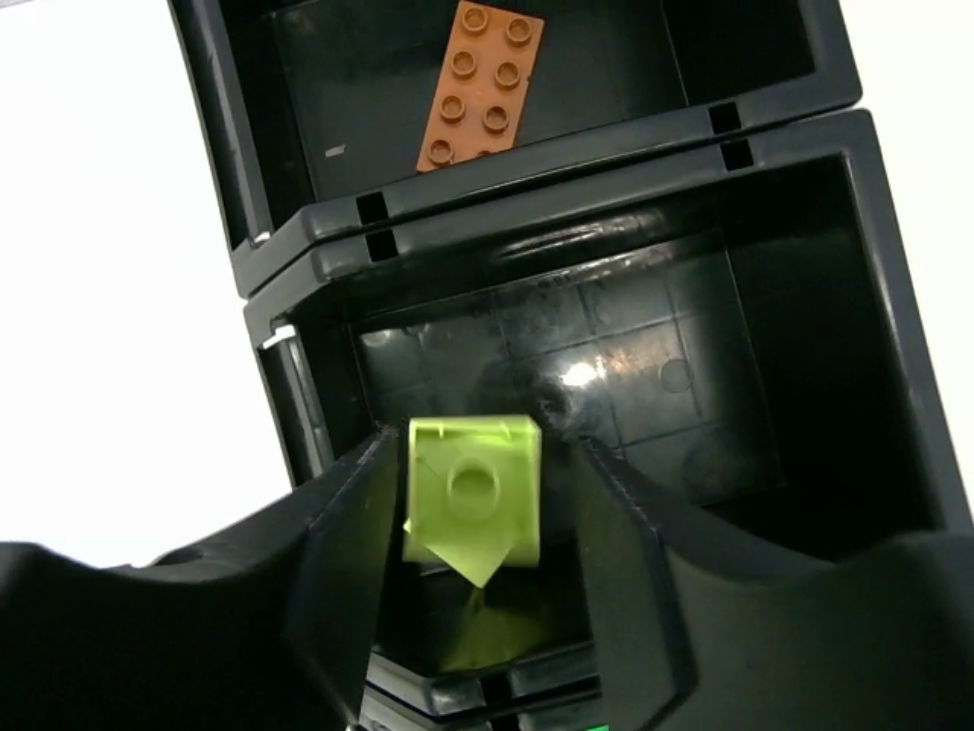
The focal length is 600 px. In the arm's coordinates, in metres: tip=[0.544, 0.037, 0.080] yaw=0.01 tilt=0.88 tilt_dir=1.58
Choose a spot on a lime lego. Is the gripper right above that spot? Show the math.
Lime lego: at (472, 495)
Where the gripper would land: (483, 432)
Gap right in the picture ≈ -0.003 m
Gap up in the picture ≈ -0.020 m
Picture right, in the arm's axes = (cos(yaw), sin(yaw)) = (cos(0.01), sin(0.01)) = (1.000, 0.010)
Picture up, in the arm's axes = (-sin(yaw), cos(yaw)) = (-0.010, 1.000)
Move = gap right × picture right + gap up × picture up = -0.003 × (1.000, 0.010) + (-0.020) × (-0.010, 1.000) = (-0.003, -0.020) m
New position = tip + move = (0.544, 0.037) + (-0.003, -0.020) = (0.541, 0.017) m
Length of the move = √((-0.003)² + (-0.020)²) = 0.02022 m
Lined up (within 0.02 m)? 0.02022 ≥ 0.02, so no
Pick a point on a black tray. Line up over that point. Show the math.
Black tray: at (533, 191)
Where the gripper would land: (483, 432)
Gap right in the picture ≈ 0.014 m
Gap up in the picture ≈ 0.062 m
Picture right, in the arm's axes = (cos(yaw), sin(yaw)) = (cos(0.01), sin(0.01)) = (1.000, 0.010)
Picture up, in the arm's axes = (-sin(yaw), cos(yaw)) = (-0.010, 1.000)
Move = gap right × picture right + gap up × picture up = 0.014 × (1.000, 0.010) + 0.062 × (-0.010, 1.000) = (0.013, 0.062) m
New position = tip + move = (0.544, 0.037) + (0.013, 0.062) = (0.557, 0.099) m
Length of the move = √(0.013² + 0.062²) = 0.063 m
Lined up before moving (within 0.02 m)? 0.063 ≥ 0.02, so no
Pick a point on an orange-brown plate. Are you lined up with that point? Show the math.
Orange-brown plate: at (480, 84)
Where the gripper would land: (483, 432)
Gap right in the picture ≈ 0.000 m
Gap up in the picture ≈ 0.120 m
Picture right, in the arm's axes = (cos(yaw), sin(yaw)) = (cos(0.01), sin(0.01)) = (1.000, 0.010)
Picture up, in the arm's axes = (-sin(yaw), cos(yaw)) = (-0.010, 1.000)
Move = gap right × picture right + gap up × picture up = 0.000 × (1.000, 0.010) + 0.120 × (-0.010, 1.000) = (-0.001, 0.120) m
New position = tip + move = (0.544, 0.037) + (-0.001, 0.120) = (0.543, 0.157) m
Length of the move = √((-0.001)² + 0.120²) = 0.120 m
Lined up (within 0.02 m)? 0.120 ≥ 0.02, so no
